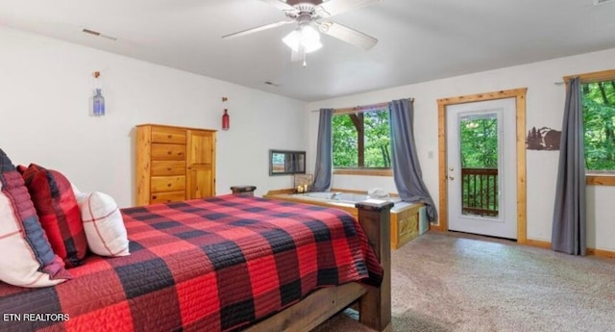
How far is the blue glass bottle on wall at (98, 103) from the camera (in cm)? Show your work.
Endpoints: (98, 88), (98, 116)
Real size ~ 29.8 cm
Size in the image = 116 - 88 = 28 px
Focal length ~ 300 px
Depth = focal length * real size / size in the image = 300 * 29.8 / 28 = 319.3 cm
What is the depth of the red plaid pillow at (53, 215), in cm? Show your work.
Endpoints: (34, 163), (77, 265)
Real size ~ 39.7 cm
Size in the image = sqrt((77 - 34)**2 + (265 - 163)**2) = 111 px
Depth = focal length * real size / size in the image = 300 * 39.7 / 111 = 107.3 cm
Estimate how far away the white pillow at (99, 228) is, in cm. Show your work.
Endpoints: (95, 191), (111, 256)
Real size ~ 26.3 cm
Size in the image = sqrt((111 - 95)**2 + (256 - 191)**2) = 67 px
Depth = focal length * real size / size in the image = 300 * 26.3 / 67 = 117.8 cm
